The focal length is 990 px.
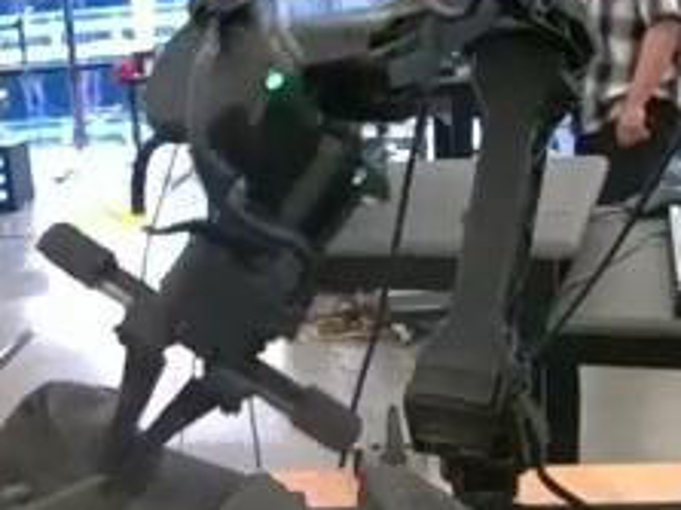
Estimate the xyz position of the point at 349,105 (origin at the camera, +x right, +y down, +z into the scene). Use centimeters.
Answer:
(0.2, -7.4, 50.5)

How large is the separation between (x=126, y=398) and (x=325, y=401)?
0.098 m

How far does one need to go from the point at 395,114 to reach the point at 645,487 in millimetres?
455

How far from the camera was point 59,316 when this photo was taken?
430.4 centimetres

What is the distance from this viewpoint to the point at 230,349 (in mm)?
468

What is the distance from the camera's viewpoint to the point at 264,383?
477 mm

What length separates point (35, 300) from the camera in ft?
14.907

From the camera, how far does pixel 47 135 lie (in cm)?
555.9

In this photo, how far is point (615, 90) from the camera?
3170 mm

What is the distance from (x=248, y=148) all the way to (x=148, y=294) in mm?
87

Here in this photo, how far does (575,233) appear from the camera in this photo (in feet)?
3.763

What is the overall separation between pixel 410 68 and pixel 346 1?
0.906m

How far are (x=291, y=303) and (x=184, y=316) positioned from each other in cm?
5.1

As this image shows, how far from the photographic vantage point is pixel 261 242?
462 mm

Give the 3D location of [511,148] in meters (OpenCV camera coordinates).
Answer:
(0.114, -0.072, 0.706)

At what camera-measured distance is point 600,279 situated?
1.196m

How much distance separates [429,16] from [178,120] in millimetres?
170

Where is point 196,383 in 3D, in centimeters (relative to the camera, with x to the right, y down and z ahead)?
(-7.1, 6.3, 47.4)
